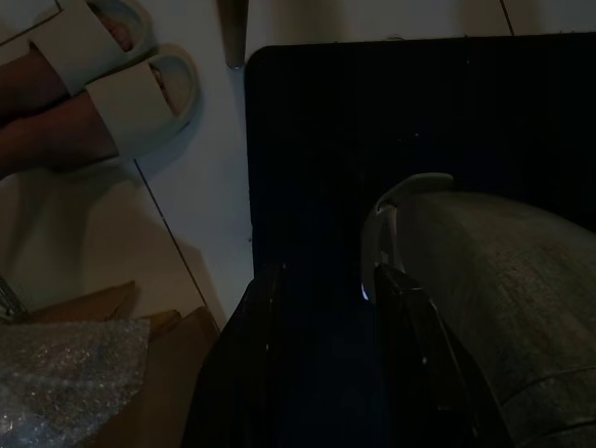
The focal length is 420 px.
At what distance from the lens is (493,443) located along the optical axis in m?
0.06

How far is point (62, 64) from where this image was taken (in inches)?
21.21

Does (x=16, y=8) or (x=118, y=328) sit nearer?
(x=118, y=328)

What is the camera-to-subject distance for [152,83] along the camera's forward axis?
22.27 inches

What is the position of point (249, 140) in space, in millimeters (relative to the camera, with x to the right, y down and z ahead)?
(-72, -123, 621)

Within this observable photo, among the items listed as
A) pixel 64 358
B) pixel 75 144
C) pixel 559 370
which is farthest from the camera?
pixel 75 144

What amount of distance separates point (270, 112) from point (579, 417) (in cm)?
58.4

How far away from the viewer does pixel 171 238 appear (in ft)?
2.15

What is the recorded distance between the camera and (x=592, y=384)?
0.09m

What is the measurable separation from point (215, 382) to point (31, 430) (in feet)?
1.16

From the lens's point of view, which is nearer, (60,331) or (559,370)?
(559,370)

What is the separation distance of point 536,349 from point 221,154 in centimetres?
57.3

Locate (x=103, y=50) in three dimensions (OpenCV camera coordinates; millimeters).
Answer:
(-256, -229, 554)

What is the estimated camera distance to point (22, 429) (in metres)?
0.33

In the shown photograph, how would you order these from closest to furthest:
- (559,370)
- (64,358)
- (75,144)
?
(559,370), (64,358), (75,144)

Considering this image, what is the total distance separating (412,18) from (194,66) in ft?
1.08

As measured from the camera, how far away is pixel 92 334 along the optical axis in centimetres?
42.0

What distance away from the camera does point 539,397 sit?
9.3 centimetres

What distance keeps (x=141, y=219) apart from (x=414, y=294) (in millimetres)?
622

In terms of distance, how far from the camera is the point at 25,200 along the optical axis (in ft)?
2.13

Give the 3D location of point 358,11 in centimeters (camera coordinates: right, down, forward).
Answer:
(9.0, -31.4, 61.8)

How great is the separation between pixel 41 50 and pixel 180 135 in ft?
0.65

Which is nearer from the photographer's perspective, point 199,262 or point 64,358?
point 64,358
